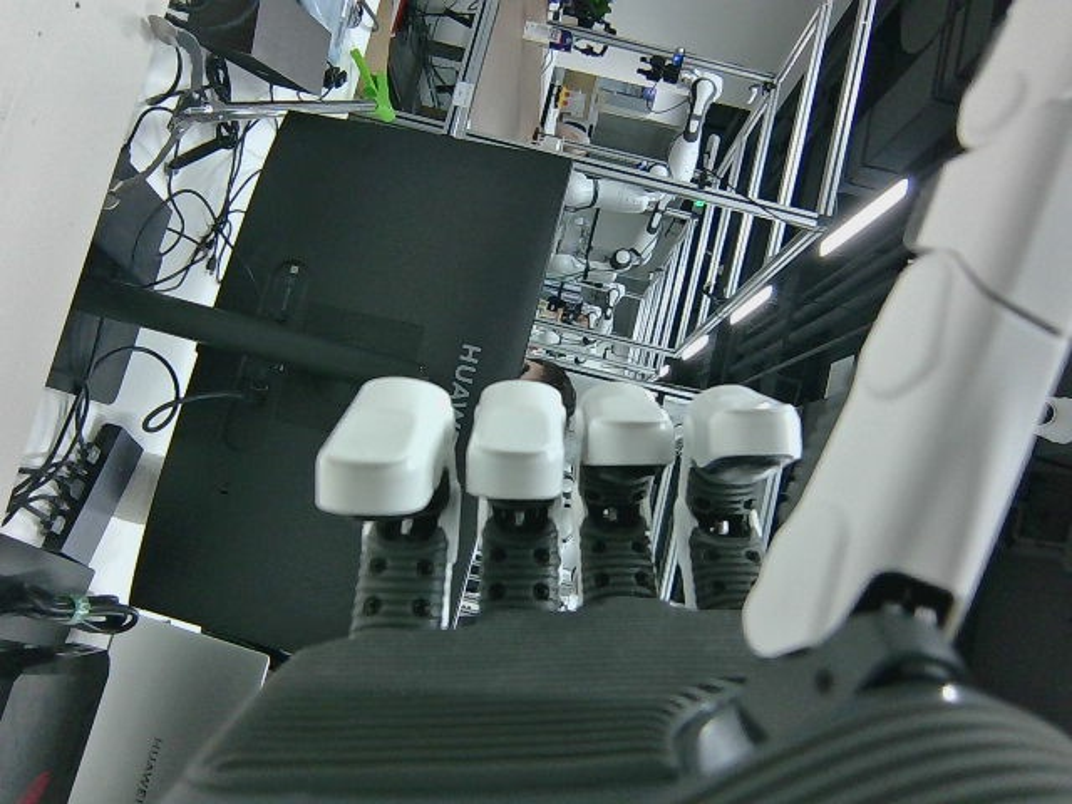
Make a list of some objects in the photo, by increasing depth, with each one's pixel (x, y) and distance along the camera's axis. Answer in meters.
black cable: [89, 613], 0.714 m
black computer monitor: [429, 252], 0.767 m
black power strip: [91, 493], 0.788 m
silver laptop: [170, 689], 0.867 m

